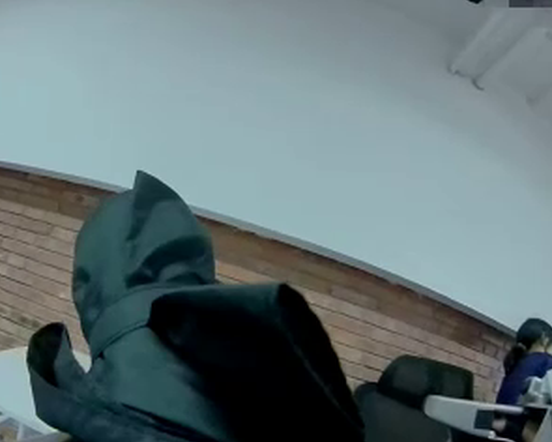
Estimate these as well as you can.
Q1. Which of the two, pixel (161, 45) or pixel (122, 113), is further from the camera?
A1. pixel (161, 45)

Q2. So how far away from us is pixel (268, 173) in this picture? No need to be exact.
A2. 1108 millimeters

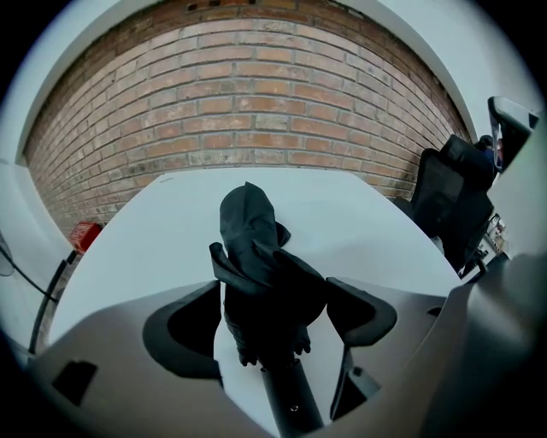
Q3. Which of the two, pixel (355, 145) or pixel (205, 235), is further from the camera?
A3. pixel (355, 145)

Q4. So how far away from us is pixel (382, 169) in this picture? No need to be exact.
A4. 516 millimeters

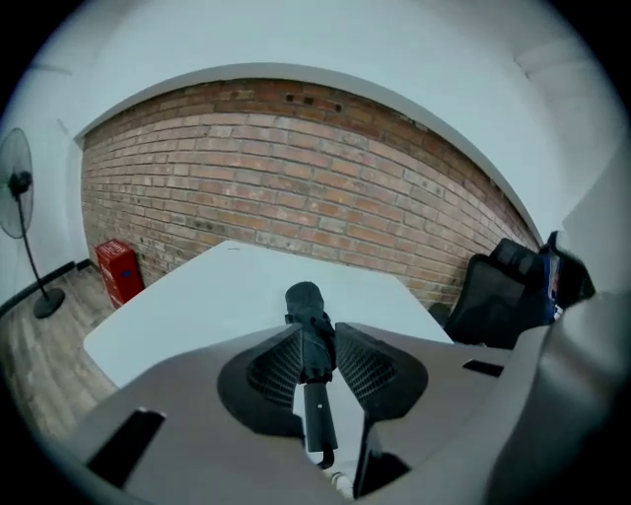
Q5. Which of the two, the table at (198, 307) or pixel (341, 287), is further from the camera?
A5. pixel (341, 287)

Q6. So how far away from us is pixel (319, 180) in this picture? No need to be exact.
A6. 529 millimeters

